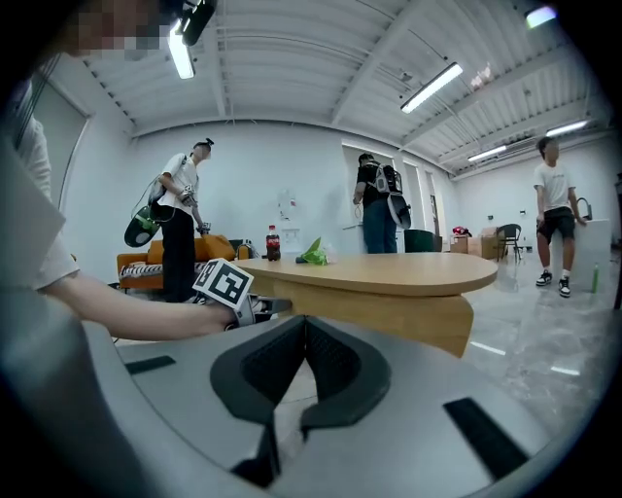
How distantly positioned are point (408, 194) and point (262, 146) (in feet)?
10.884

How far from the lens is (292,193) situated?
1.992 metres

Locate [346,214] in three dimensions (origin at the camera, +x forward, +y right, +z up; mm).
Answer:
(2491, 675, 561)

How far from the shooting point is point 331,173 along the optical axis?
2.446m

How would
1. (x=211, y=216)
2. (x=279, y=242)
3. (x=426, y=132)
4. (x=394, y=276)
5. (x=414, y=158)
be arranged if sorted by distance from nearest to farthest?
(x=394, y=276) < (x=279, y=242) < (x=211, y=216) < (x=426, y=132) < (x=414, y=158)

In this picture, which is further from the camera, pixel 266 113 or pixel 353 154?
pixel 353 154

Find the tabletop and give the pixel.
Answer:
(389, 273)

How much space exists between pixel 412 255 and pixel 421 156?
4555mm

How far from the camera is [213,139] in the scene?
1.882m

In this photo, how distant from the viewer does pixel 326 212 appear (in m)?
2.384

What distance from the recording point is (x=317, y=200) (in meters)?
2.349

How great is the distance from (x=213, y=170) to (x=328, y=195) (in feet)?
6.234

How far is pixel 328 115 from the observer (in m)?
2.258

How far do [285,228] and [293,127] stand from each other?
1.982 m

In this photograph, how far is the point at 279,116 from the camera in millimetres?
2046

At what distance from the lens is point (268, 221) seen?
2.132 m

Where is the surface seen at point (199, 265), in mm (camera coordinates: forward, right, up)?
(1331, -1130, -194)
